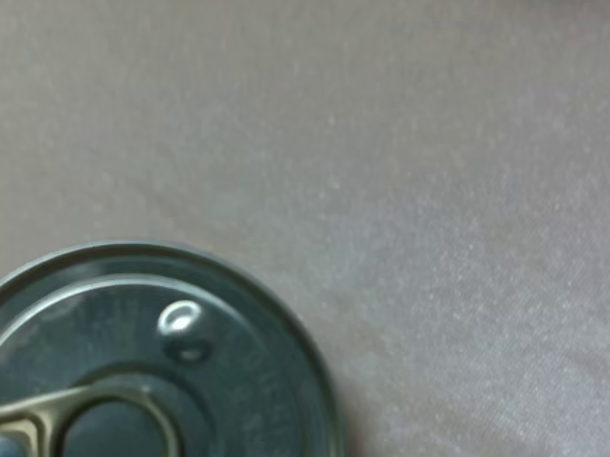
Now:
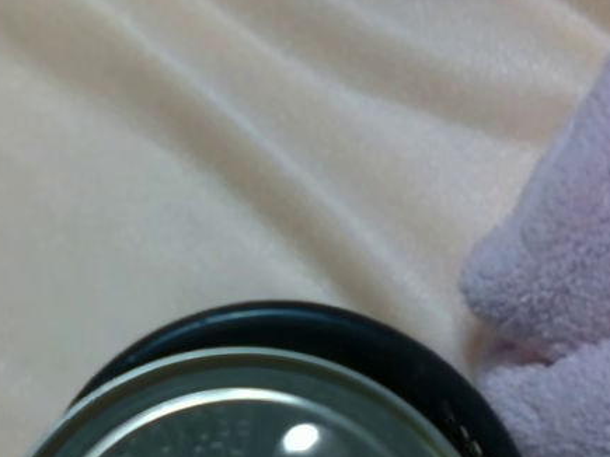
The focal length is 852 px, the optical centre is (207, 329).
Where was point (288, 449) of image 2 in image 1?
moved
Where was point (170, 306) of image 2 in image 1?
out of view
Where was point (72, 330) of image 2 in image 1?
out of view
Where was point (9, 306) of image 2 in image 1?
out of view
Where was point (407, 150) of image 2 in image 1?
out of view
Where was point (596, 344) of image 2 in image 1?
out of view
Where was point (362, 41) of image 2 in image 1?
out of view
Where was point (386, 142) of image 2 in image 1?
out of view
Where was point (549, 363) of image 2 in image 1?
out of view
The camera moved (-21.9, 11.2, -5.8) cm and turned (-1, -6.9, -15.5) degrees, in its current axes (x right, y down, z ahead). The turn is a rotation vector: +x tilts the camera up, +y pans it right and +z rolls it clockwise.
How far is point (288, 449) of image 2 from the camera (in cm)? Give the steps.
Same point in image 1: it moved, so can't triangulate
Estimated depth ≈ 10.3 cm
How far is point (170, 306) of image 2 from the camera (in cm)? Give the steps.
Same point in image 1: out of view, so can't triangulate
Estimated depth ≈ 24.2 cm
